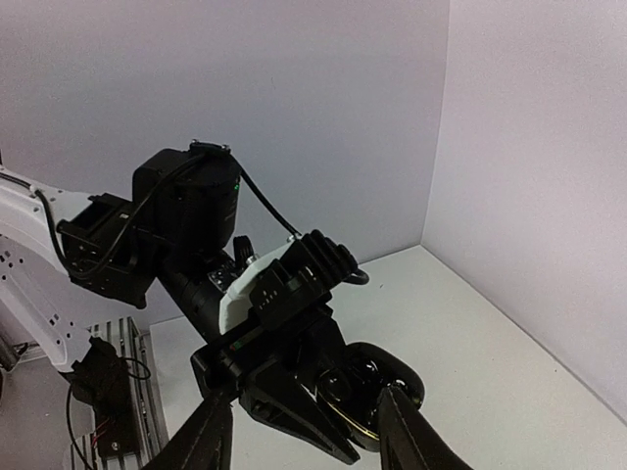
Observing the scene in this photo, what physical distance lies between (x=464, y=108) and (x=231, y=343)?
0.69 meters

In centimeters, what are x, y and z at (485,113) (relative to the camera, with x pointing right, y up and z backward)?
(36.9, 25.3, -59.9)

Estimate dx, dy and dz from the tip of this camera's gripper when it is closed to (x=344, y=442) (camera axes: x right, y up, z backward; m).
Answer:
(0.022, -0.064, -0.071)

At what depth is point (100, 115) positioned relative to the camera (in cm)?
42.4

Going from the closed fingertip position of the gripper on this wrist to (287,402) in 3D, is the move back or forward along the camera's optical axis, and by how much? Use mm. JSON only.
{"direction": "forward", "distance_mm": 75}

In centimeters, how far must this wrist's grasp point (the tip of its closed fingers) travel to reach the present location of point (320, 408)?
8.9

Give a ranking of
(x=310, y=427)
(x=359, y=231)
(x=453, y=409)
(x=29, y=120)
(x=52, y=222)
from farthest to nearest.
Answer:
(x=359, y=231) → (x=453, y=409) → (x=29, y=120) → (x=52, y=222) → (x=310, y=427)

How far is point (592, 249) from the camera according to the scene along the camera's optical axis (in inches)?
17.79

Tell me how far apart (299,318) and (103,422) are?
0.47 m

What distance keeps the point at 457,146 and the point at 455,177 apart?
7.6 centimetres

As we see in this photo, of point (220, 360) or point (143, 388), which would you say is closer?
point (220, 360)

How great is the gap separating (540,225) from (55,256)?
0.74 meters

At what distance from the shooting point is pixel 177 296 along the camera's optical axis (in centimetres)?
23.3

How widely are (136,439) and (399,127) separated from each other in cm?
76.3

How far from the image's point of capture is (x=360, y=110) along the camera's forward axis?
24.27 inches

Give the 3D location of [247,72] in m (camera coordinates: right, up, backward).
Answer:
(-0.095, 0.261, -0.493)

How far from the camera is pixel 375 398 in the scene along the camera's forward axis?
0.531 feet

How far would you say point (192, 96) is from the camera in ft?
1.56

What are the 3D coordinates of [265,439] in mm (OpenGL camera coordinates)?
(-64, -310, -448)

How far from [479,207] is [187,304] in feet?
2.19

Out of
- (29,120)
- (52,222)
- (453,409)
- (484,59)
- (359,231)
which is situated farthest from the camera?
(359,231)

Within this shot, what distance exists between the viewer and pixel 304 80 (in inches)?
21.27

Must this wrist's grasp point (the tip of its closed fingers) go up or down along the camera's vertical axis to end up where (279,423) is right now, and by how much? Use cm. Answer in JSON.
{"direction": "down", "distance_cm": 6.5}

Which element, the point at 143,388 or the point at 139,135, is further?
the point at 143,388

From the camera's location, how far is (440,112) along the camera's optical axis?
0.70 meters

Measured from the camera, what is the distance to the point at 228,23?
438mm
